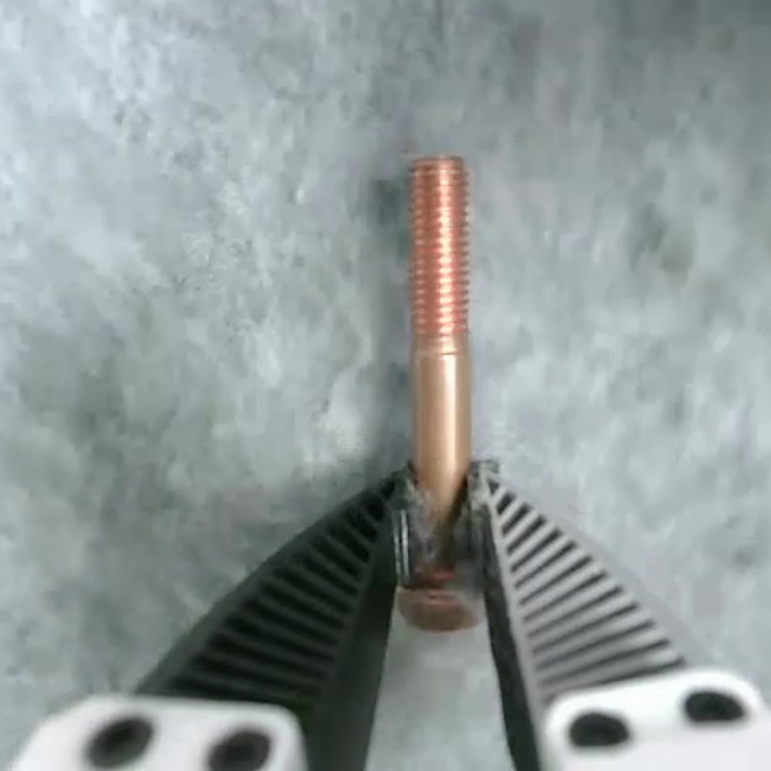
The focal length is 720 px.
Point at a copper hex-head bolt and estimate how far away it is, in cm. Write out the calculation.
Position in the image: (439, 269)
Opposite edges: (428, 158), (438, 628)
Size in pixels = √((438 - 428)² + (628 - 158)²) = 470 px
Physical size ≈ 7.8 cm
Distance from the camera = focal length × physical size / size in pixels = 720 × 7.8 / 470 = 11.9 cm
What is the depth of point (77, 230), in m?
0.144
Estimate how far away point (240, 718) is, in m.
0.070
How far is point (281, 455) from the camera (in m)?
0.148
